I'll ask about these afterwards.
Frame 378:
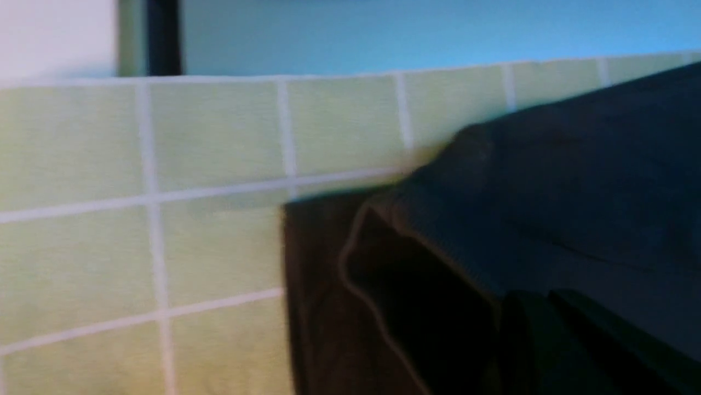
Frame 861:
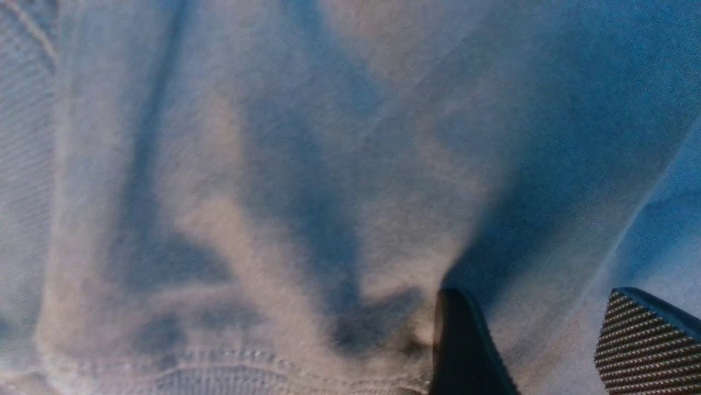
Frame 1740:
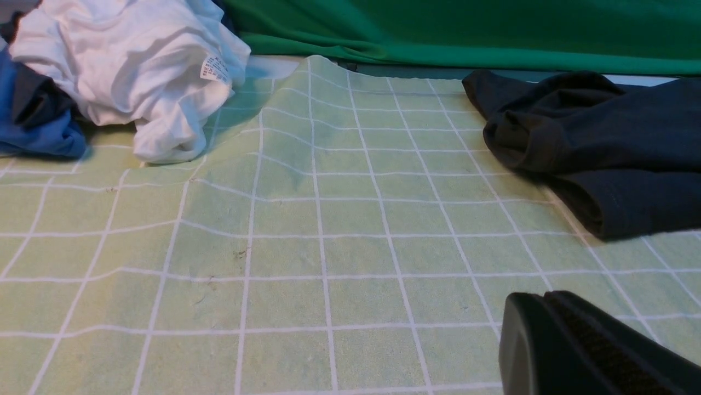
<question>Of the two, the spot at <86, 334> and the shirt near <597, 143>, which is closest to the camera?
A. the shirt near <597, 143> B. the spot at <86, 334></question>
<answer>B</answer>
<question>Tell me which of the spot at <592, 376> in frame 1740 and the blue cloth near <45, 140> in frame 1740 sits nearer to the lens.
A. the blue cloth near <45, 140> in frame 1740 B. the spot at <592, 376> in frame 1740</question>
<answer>B</answer>
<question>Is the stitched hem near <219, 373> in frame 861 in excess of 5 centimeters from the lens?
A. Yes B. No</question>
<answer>A</answer>
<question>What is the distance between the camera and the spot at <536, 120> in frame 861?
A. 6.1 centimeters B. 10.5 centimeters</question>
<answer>B</answer>
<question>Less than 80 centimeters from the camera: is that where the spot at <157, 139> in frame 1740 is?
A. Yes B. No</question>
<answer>A</answer>
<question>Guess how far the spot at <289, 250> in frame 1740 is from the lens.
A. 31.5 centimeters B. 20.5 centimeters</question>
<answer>A</answer>
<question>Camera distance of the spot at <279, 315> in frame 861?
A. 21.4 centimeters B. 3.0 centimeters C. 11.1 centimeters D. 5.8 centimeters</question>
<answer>C</answer>
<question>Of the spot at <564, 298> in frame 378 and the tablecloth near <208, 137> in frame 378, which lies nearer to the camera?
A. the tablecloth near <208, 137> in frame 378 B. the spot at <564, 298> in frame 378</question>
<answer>B</answer>
